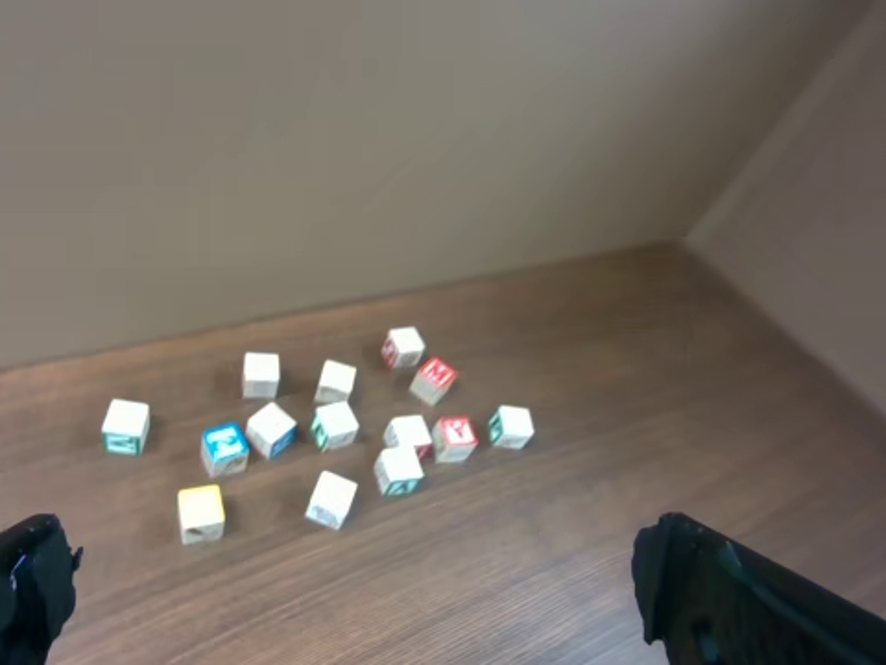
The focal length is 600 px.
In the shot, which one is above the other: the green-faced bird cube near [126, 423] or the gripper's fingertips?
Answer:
The green-faced bird cube near [126, 423].
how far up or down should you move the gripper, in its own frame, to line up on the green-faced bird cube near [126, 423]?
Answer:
Down 200 millimetres.
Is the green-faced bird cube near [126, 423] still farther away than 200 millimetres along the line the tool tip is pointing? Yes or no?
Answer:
Yes.
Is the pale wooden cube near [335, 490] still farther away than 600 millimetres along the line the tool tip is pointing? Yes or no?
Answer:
No.
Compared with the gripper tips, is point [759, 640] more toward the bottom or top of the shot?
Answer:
Bottom.
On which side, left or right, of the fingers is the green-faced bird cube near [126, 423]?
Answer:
Left.
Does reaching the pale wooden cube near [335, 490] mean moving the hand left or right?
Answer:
Left.
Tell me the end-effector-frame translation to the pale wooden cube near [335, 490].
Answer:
Left 23 millimetres / down 250 millimetres / forward 303 millimetres.
